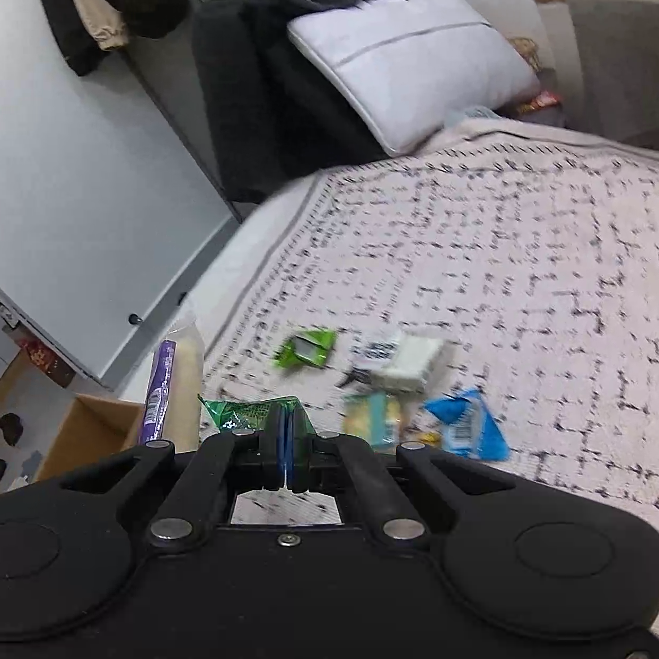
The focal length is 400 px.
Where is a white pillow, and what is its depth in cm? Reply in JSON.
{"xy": [409, 60], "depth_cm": 46.4}
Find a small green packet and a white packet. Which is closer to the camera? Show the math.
Small green packet: at (306, 348), depth ~ 35.4 cm
White packet: at (407, 365), depth ~ 27.6 cm
Depths: 27.6 < 35.4
Answer: white packet
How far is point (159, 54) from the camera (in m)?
1.11
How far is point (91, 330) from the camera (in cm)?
130.1
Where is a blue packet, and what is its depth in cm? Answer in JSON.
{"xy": [468, 428], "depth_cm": 21.8}
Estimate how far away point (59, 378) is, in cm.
154.1
